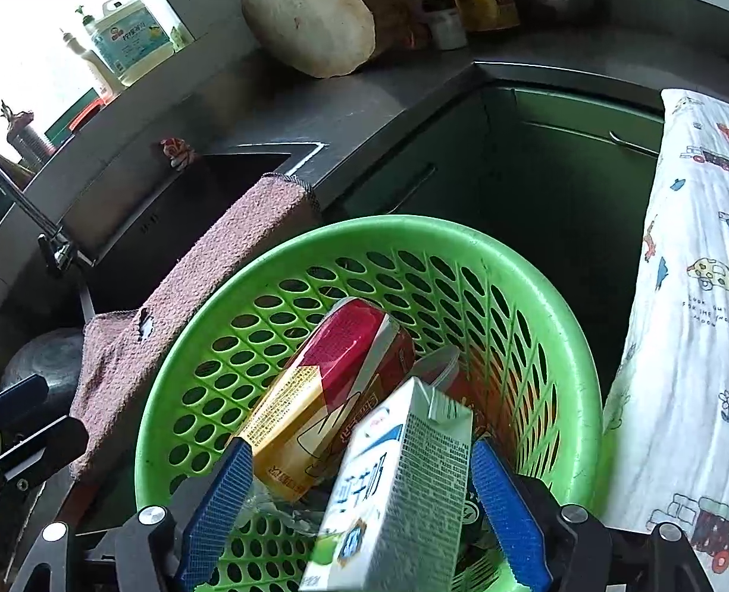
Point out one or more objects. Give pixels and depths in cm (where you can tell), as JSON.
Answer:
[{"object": "green basket", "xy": [569, 324], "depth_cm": 15.0}, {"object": "milk carton", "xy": [397, 497]}]

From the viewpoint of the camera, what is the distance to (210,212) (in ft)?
2.293

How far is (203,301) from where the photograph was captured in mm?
318

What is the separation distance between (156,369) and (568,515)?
0.335 metres

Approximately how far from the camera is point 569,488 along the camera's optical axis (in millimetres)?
107

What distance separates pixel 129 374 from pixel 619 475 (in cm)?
38.6

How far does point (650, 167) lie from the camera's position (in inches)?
15.54

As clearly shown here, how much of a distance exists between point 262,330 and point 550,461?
22.7 centimetres

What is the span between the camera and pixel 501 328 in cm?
21.7

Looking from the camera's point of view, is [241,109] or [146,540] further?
[241,109]

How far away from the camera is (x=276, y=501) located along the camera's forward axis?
0.225m

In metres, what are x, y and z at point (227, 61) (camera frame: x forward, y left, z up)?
(0.684, 0.309, 0.560)

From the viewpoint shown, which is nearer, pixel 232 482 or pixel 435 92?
pixel 232 482

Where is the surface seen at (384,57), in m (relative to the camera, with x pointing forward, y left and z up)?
(0.633, -0.041, 0.490)

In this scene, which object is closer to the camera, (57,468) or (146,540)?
(146,540)

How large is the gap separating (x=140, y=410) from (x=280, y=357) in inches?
6.05

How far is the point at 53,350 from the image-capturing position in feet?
1.416

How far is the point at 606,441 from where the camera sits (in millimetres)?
129
